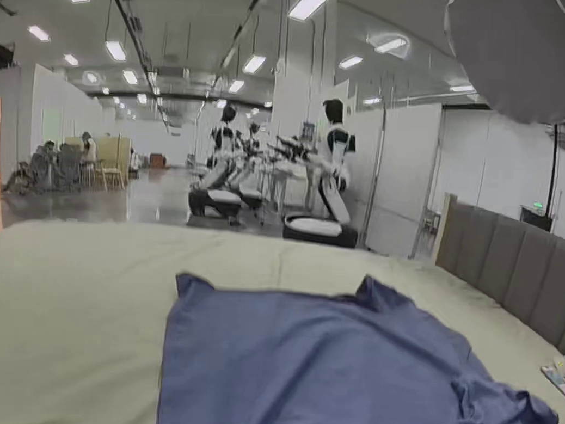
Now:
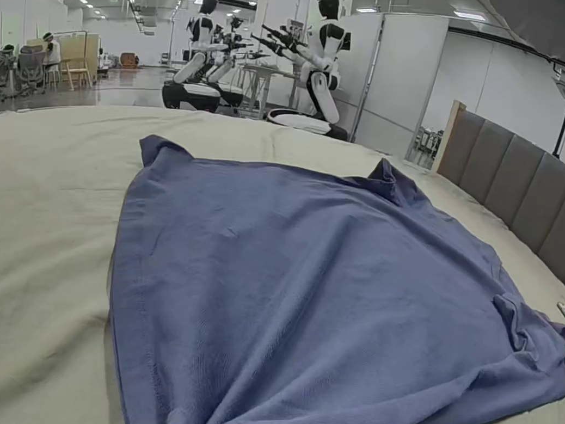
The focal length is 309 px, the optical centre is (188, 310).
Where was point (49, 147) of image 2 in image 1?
[103, 270]
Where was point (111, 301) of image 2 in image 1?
[160, 399]
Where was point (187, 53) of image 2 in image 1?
[211, 161]
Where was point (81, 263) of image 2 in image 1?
[141, 371]
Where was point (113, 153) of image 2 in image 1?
[155, 283]
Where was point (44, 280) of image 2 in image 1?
[119, 381]
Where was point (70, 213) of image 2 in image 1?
[129, 334]
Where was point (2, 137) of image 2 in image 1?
[60, 252]
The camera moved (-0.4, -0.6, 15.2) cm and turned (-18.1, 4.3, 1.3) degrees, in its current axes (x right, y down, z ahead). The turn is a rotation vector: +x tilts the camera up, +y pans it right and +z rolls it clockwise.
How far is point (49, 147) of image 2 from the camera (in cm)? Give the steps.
Match in image 1: (103, 270)
Lens distortion: too large to triangulate
Estimated depth ≈ 47.0 cm
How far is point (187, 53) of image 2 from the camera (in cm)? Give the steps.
Match in image 1: (211, 161)
Lens distortion: too large to triangulate
Estimated depth ≈ 298.2 cm
